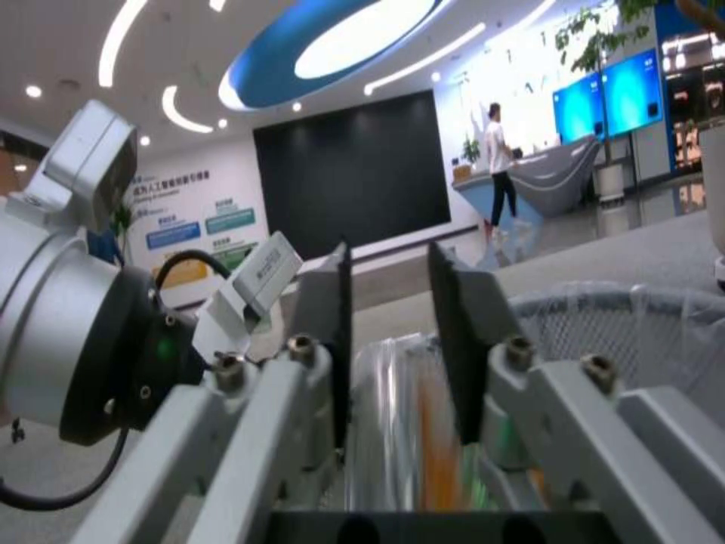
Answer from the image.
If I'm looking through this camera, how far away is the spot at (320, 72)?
596.9 centimeters

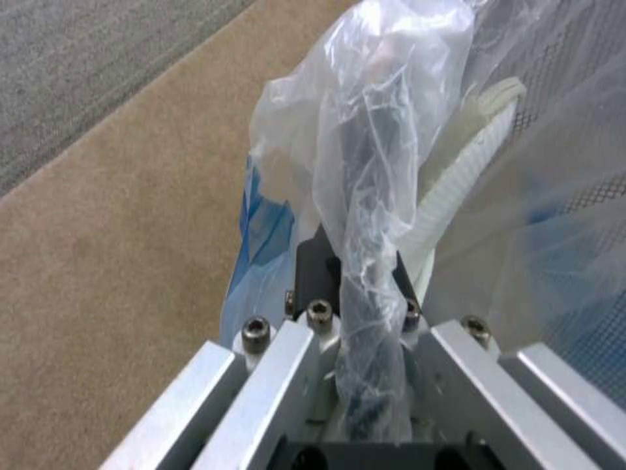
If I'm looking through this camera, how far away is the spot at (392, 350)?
9.4 centimeters

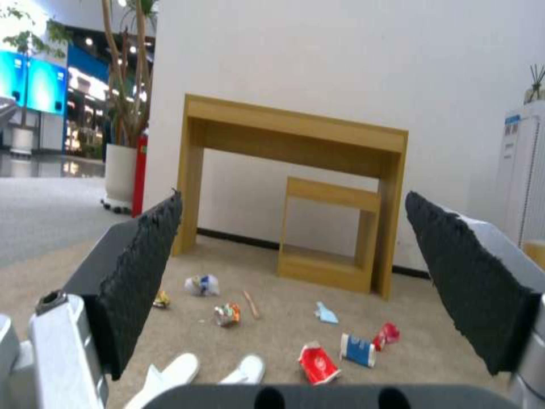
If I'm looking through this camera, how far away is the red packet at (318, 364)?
85.3 centimeters

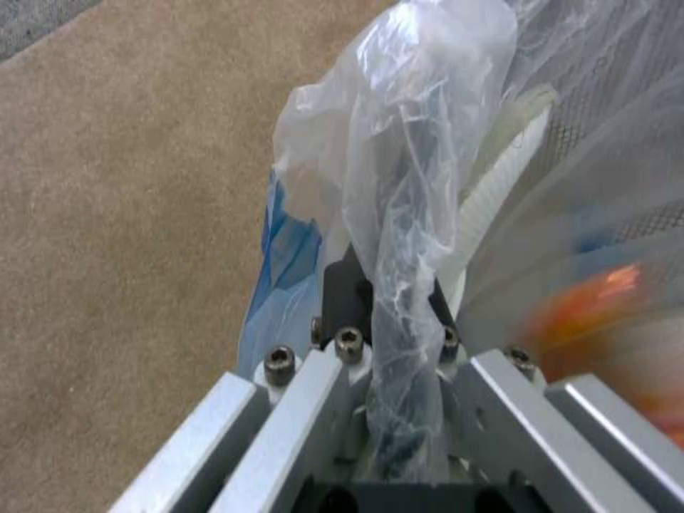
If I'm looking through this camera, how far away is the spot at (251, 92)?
51.0 centimeters

